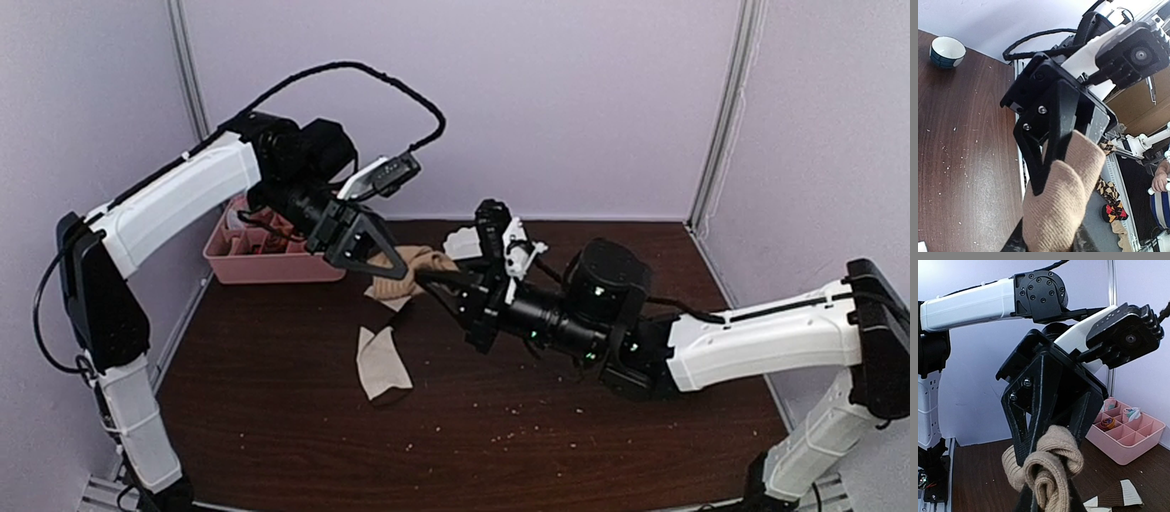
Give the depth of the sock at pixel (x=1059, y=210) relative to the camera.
69 mm
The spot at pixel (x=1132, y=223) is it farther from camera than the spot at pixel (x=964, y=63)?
yes
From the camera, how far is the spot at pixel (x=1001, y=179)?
415 mm
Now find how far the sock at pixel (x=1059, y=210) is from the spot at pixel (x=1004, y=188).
371 mm
